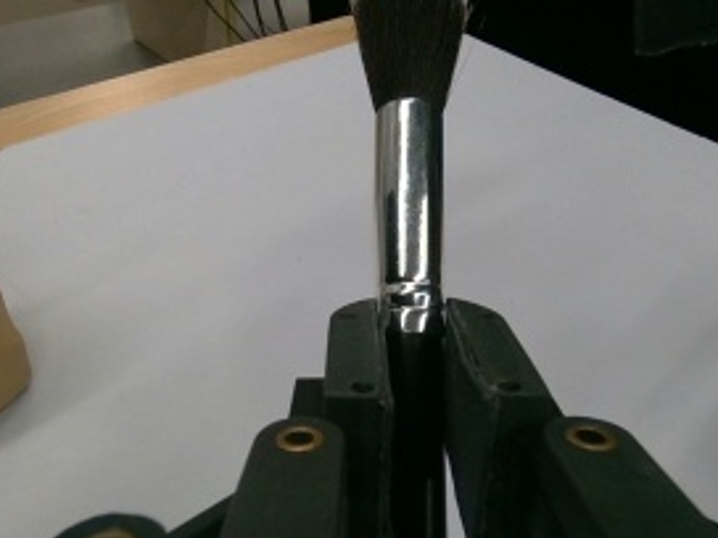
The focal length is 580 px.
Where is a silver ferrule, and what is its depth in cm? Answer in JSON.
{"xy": [410, 122], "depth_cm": 9.3}
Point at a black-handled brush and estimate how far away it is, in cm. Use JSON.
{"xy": [410, 30], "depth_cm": 9.4}
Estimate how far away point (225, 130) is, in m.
0.385
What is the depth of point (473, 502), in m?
0.077
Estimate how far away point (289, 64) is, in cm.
46.2
